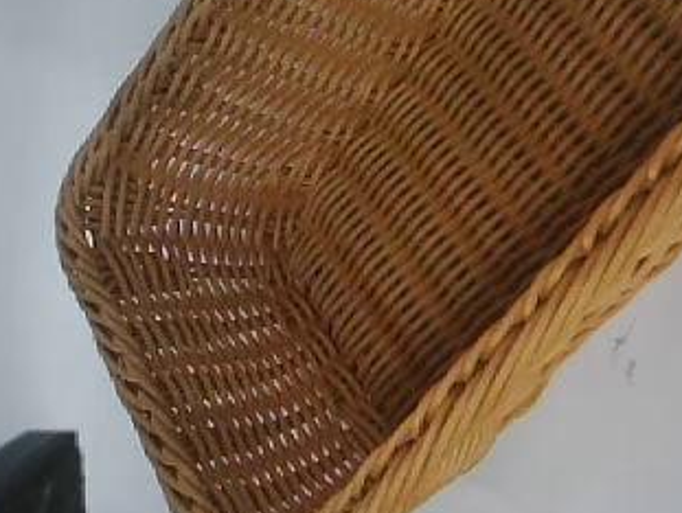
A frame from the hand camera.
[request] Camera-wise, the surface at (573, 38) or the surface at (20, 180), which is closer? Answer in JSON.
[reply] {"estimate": "surface at (573, 38)"}
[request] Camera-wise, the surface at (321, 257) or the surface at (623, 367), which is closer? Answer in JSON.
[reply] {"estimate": "surface at (623, 367)"}
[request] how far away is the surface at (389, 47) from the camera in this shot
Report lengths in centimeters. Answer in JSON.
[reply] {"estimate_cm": 39.7}
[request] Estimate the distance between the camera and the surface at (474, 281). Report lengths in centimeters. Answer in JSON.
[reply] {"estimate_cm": 37.5}
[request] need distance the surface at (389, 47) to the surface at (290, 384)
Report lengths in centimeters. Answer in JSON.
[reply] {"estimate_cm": 12.4}
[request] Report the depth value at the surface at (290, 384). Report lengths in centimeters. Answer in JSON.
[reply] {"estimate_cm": 39.9}
